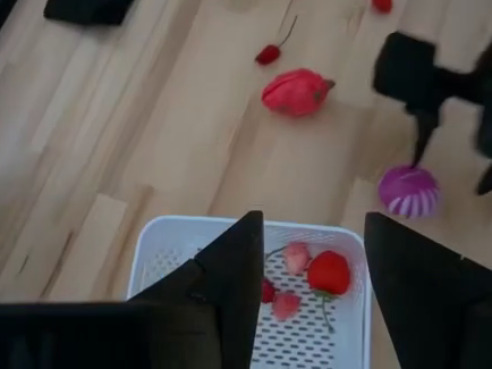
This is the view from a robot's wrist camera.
Lateral offset, tool tip to the tupperware at (171, 243)? Answer: left by 11.8 cm
In the robot's wrist image, does the tool tip move up or down to aim at the tupperware at (171, 243)? Answer: down
Along the approach direction, how far must the gripper still advance to reach the tupperware at (171, 243)? Answer: around 21.5 cm
